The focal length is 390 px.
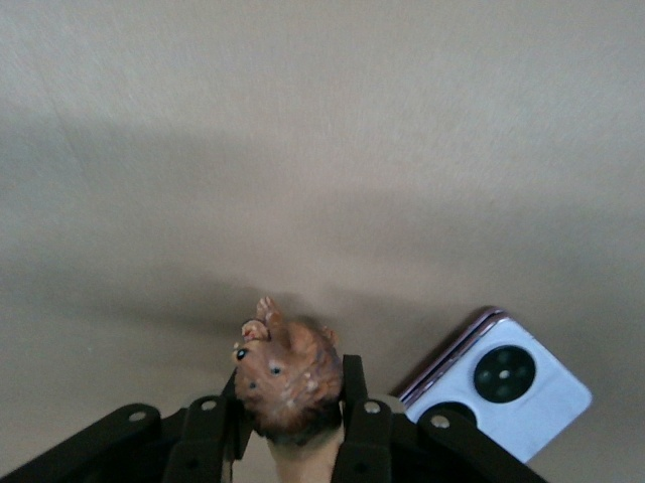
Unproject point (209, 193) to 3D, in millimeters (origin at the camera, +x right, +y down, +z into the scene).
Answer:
(-52, -23, 175)

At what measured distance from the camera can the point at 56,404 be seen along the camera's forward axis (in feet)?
0.641

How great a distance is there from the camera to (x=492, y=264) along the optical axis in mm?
190

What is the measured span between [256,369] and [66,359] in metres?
0.129

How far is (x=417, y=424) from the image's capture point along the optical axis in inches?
4.49

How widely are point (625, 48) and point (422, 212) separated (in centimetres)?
11.2

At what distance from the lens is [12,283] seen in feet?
0.590

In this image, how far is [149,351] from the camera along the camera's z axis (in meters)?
0.191

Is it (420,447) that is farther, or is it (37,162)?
(37,162)

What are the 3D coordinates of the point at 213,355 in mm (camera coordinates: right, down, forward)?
(-56, 55, 193)

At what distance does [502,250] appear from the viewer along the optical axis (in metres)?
0.188

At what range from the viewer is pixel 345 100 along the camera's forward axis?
0.169 m

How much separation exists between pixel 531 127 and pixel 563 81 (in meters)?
0.023

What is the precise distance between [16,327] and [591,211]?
0.281 metres

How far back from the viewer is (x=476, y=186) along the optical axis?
0.592 ft

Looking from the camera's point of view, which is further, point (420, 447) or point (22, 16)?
point (22, 16)

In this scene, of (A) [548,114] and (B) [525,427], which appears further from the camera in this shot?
(B) [525,427]

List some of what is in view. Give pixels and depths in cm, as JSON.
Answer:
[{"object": "phone", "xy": [509, 382], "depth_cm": 19.1}]
